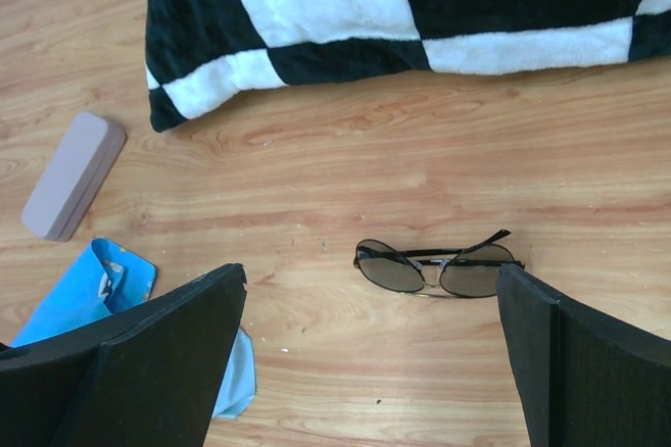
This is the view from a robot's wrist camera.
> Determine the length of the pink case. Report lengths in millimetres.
159 millimetres
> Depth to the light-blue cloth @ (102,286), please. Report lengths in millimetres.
497 millimetres
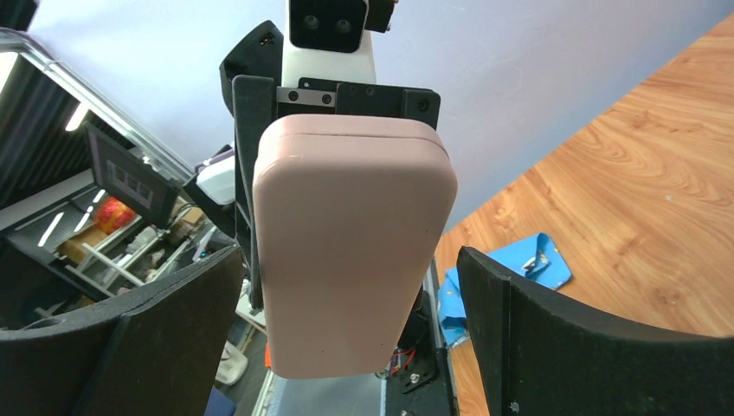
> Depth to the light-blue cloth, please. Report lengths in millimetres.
556 millimetres
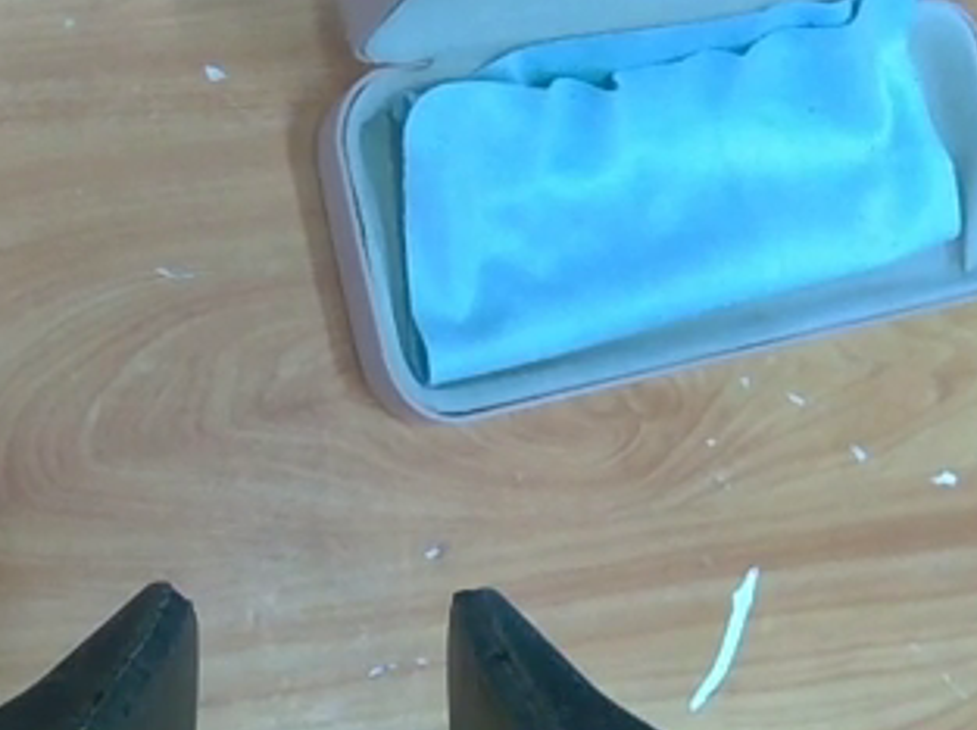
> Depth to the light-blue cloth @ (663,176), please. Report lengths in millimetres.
280 millimetres
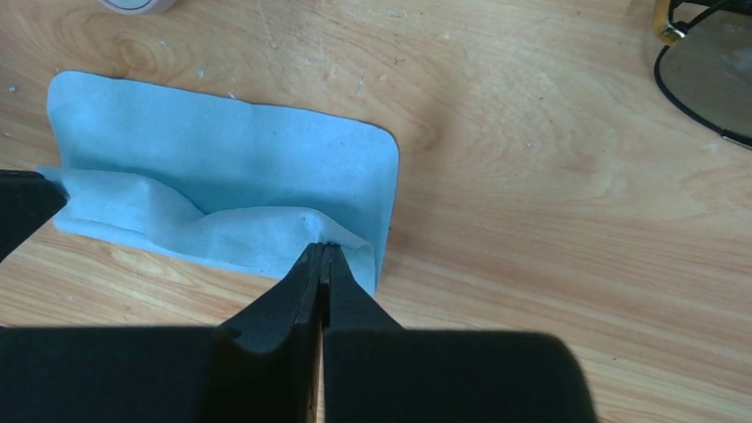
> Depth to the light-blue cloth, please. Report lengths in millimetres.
168 millimetres
